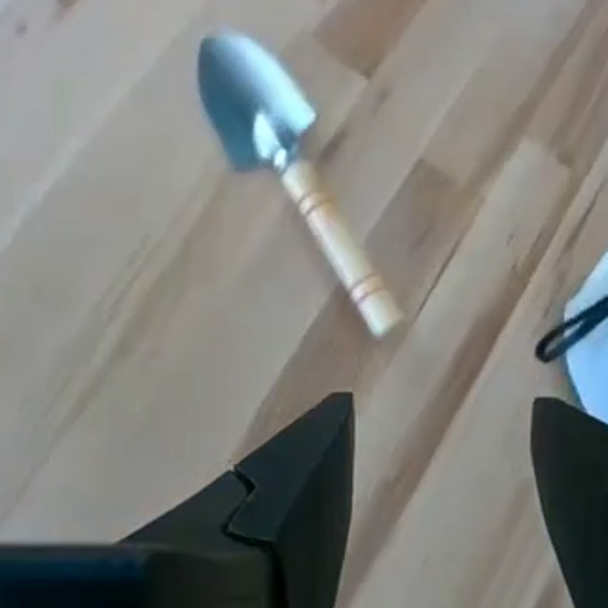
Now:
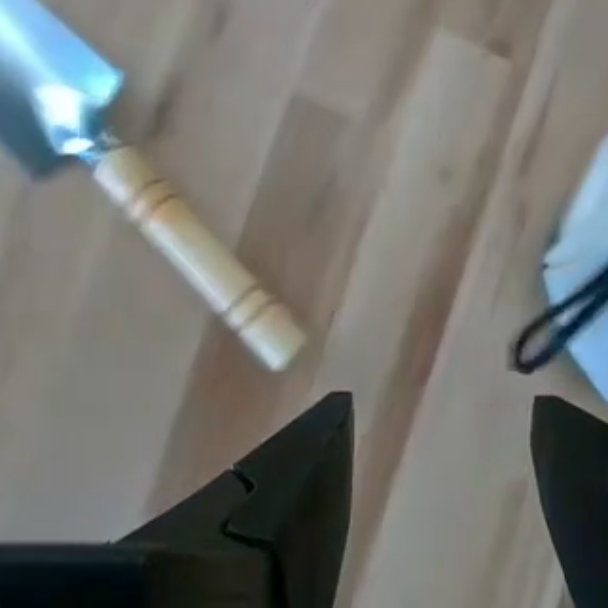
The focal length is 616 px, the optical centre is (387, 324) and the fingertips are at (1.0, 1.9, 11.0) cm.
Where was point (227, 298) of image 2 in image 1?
[353, 277]
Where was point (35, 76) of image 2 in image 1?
[259, 103]
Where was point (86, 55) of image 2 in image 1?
[294, 97]
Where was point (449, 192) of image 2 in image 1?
[512, 249]
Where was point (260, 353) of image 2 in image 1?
[368, 321]
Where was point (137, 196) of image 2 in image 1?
[306, 195]
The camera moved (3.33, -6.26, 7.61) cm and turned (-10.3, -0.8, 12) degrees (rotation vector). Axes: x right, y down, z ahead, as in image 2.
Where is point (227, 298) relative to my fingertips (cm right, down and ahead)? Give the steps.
Same point in image 1: (353, 277)
Lens distortion: small
Without the rotation = (353, 277) rotated by (10.3, 0.8, -12) degrees = (340, 171)
Shift in y = 171 - 298 = -127 px
Pixels from centre = 171 - 324 = -153 px
Depth = (focal length * move down - pixels from centre * move ahead) / shift = (616 * (-6.26) - (-153) * 7.61) / (-127) = (-3856.16 - (-1164.33)) / (-127) = -2691.83 / (-127) = 21.2 cm
Right of the camera = (x - centre x) * depth / focal length = (227 - 387) * 21.2 / 616 = -5.5 cm
Down from the camera = (y - centre y) * depth / focal length = (298 - 324) * 21.2 / 616 = -0.9 cm
From the fingertips = (right, down, depth) - fingertips = (-5.5, -0.9, 21.2) - (1.0, 1.9, 11.0) = (-6.5, -2.8, 10.2) cm
Is that point where the fingertips would close? no
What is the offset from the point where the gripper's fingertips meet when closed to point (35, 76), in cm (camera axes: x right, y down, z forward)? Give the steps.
Same point in image 1: (259, 103)
Lens distortion: small
Without the rotation = (259, 103) rotated by (10.3, 0.8, -12) degrees = (199, 4)
Shift in x = 199 - 35 = 164 px
Pixels from centre = 199 - 387 = -188 px
Depth = (focal length * move right - pixels from centre * move ahead) / shift = (616 * 3.33 - (-188) * 7.61) / 164 = (2051.28 - (-1430.68)) / 164 = 3481.96 / 164 = 21.2 cm
Right of the camera ~ -12.3 cm
Down from the camera ~ -8.7 cm
From the fingertips = (right, down, depth) - fingertips = (-12.3, -8.7, 21.2) - (1.0, 1.9, 11.0) = (-13.3, -10.6, 10.2) cm
Is that point where the fingertips would close? no
